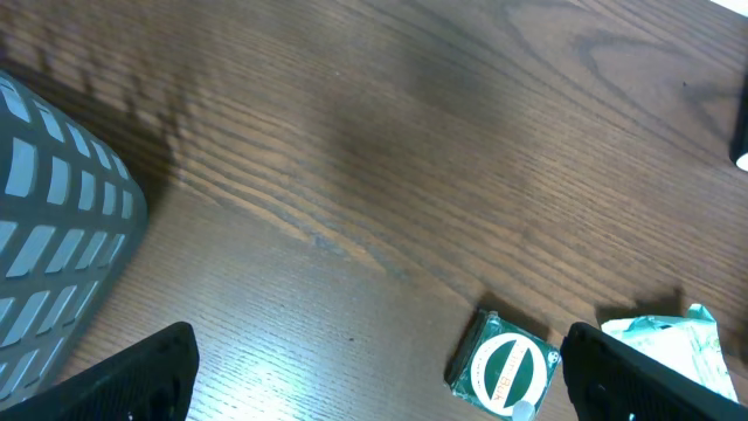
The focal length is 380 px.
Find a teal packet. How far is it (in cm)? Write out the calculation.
Location: (503, 367)
Edge pixels: (460, 346), (548, 390)
Size in the image = sqrt((548 - 460)**2 + (390 - 346)**2) = 98 px
Real size ~ 6.7 cm
Depth = focal length * real size / size in the image = 380 * 6.7 / 98 = 26.0 cm
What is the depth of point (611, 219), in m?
0.32
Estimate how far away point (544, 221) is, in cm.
31.3
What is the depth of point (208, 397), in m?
0.27
